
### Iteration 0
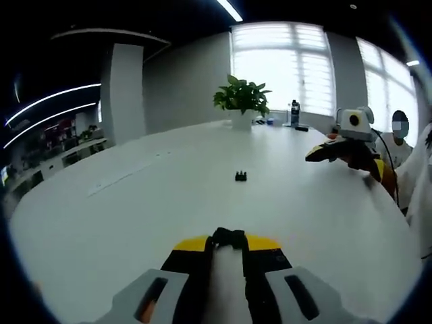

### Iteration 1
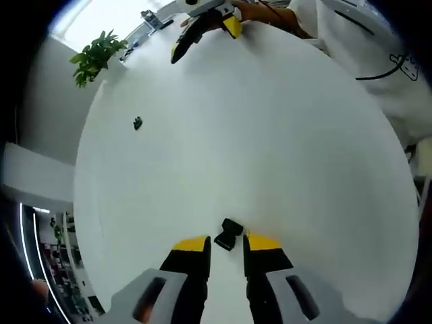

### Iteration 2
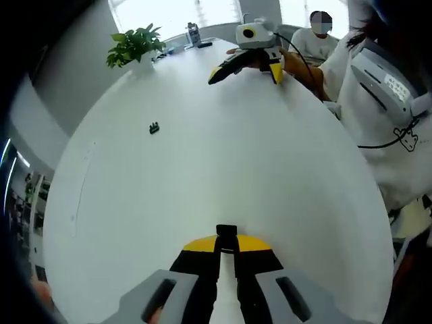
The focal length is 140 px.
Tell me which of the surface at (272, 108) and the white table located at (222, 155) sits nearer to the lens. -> The white table located at (222, 155)
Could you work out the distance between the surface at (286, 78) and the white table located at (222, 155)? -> Around 11 inches
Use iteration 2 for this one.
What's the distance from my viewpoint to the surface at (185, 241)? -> Around 5 inches
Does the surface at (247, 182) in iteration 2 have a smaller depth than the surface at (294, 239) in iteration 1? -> No
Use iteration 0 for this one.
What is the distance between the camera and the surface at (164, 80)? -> Around 92 inches
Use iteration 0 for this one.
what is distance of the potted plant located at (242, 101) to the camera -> Around 31 inches
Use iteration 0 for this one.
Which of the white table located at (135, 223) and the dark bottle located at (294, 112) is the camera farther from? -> The dark bottle
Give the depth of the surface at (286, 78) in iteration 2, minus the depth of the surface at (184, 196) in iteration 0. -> 3 inches
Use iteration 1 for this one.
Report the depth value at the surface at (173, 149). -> Around 7 inches
